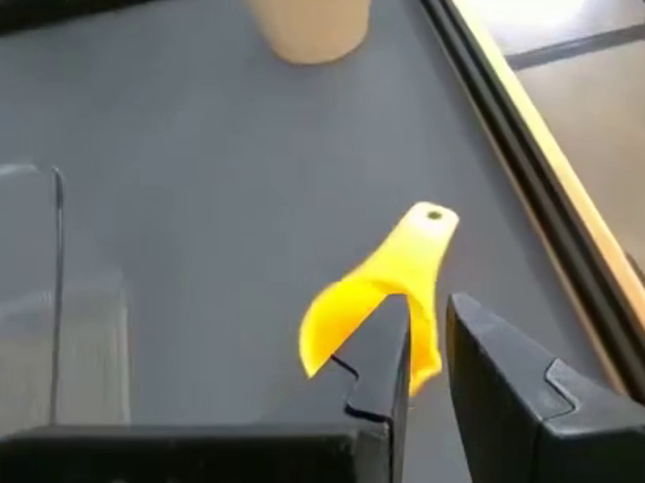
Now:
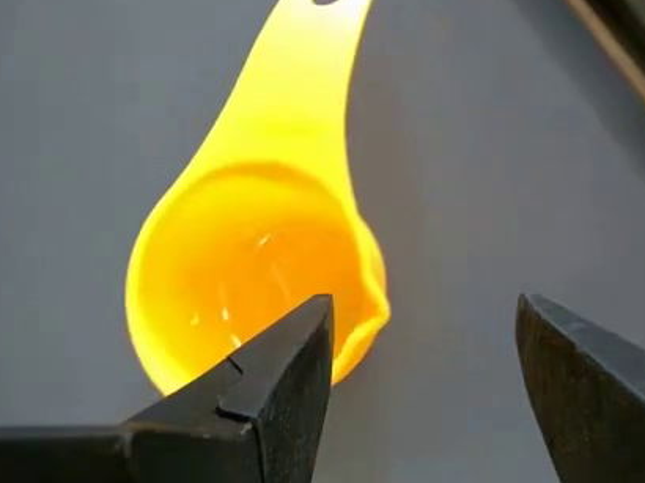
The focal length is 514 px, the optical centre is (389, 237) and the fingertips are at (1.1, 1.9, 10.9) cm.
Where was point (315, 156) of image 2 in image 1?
[415, 284]
